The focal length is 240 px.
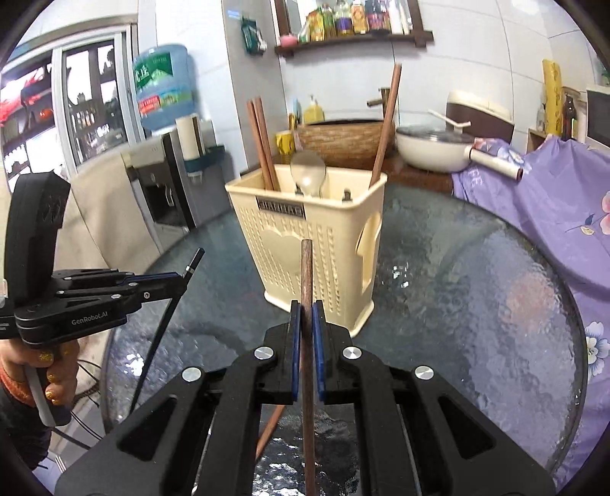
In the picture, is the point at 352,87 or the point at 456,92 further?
the point at 352,87

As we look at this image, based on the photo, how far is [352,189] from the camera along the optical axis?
0.701 feet

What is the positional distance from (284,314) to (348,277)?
126 mm

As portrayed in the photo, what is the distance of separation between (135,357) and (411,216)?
0.54 metres

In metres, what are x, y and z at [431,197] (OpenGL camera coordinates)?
(0.311, 0.118, -0.509)

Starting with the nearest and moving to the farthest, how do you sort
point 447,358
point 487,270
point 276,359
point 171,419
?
point 171,419 → point 276,359 → point 447,358 → point 487,270

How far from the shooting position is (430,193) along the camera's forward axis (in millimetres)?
532

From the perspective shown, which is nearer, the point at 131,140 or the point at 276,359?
the point at 276,359

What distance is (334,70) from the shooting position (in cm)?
91.3

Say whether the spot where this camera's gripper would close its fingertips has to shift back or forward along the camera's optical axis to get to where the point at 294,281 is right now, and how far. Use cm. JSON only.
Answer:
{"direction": "forward", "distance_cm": 11.0}

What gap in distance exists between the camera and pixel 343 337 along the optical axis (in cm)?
9.5

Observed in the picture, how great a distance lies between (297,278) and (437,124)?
1.08 meters

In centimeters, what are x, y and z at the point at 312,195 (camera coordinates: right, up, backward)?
(0.7, 4.8, -22.2)

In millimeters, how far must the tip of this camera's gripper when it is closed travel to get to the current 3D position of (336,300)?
89

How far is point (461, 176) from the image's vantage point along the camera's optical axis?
1.950ft

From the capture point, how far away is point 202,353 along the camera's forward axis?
23.8cm

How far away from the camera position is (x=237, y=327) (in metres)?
0.27

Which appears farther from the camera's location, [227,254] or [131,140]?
[131,140]

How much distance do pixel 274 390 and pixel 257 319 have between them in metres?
0.22

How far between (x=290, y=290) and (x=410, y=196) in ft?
1.39

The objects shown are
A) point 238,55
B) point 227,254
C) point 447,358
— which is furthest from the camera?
point 238,55

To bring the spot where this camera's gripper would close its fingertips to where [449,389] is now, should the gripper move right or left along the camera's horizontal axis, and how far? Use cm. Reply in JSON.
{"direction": "right", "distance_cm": 4.7}

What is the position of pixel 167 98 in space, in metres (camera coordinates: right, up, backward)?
(-0.555, 0.596, -0.690)

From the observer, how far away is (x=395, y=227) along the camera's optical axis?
1.359 feet

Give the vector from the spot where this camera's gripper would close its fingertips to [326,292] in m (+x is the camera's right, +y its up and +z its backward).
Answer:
(0.019, -0.006, -0.085)

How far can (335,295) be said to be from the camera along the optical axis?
20.9 cm

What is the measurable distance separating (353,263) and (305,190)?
0.09m
